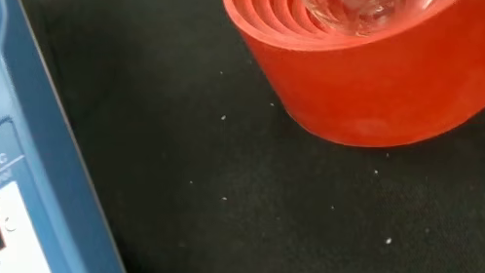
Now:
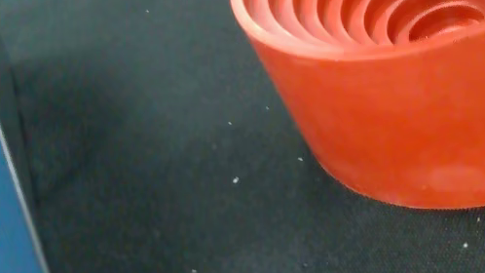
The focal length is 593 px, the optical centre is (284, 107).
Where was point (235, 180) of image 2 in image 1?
[223, 118]
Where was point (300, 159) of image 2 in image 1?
[272, 104]
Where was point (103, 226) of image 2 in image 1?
[124, 146]
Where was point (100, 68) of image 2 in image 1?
[117, 15]
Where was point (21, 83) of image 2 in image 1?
[50, 23]
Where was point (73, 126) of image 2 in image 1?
[96, 64]
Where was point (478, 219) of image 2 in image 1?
[387, 155]
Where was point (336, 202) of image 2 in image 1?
[294, 138]
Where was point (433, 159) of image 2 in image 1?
[356, 114]
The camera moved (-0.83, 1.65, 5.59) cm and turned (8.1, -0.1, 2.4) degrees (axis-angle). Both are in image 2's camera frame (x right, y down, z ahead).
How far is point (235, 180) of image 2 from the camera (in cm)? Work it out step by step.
Match in image 1: (223, 118)
Lens distortion: small
Without the rotation = (223, 118) rotated by (-8.1, 0.1, -2.4) degrees = (226, 205)
Parallax in y = 205 - 180 = 25 px
Pixels from centre = 205 - 107 = 98 px
Depth = (focal length · move down - pixels from centre · move ahead) / parallax = (593 · 1.65 - 98 · 5.59) / 25 = (978.45 - 547.82) / 25 = 430.63 / 25 = 17.2 cm
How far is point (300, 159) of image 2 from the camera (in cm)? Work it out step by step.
Match in image 1: (272, 104)
Lens distortion: small
Without the rotation = (272, 104) rotated by (-8.1, 0.1, -2.4) degrees = (275, 189)
Parallax in y = 189 - 159 = 30 px
Pixels from centre = 189 - 107 = 82 px
Depth = (focal length · move down - pixels from centre · move ahead) / parallax = (593 · 1.65 - 82 · 5.59) / 30 = (978.45 - 458.38) / 30 = 520.07 / 30 = 17.3 cm
